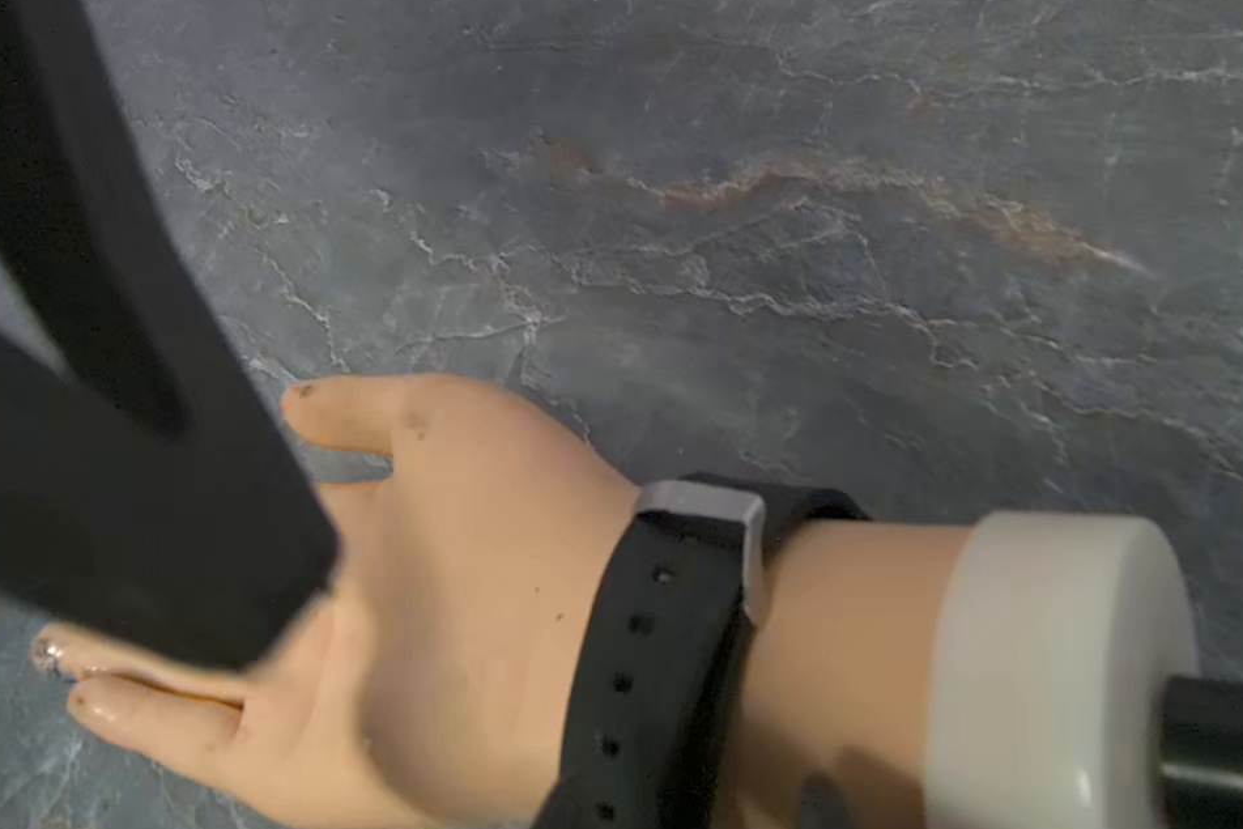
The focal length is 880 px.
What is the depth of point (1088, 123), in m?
0.20
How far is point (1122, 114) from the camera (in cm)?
20.2
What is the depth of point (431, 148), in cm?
29.1
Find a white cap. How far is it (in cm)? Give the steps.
Pixel: (1063, 702)
Endpoints: (926, 770), (1156, 770)
Size in pixels = 1156 - 926 = 230 px
Physical size ≈ 2.2 cm
Depth = focal length * physical size / size in pixels = 880 * 2.2 / 230 = 8.4 cm
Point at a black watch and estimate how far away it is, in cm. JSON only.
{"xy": [680, 594], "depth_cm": 11.1}
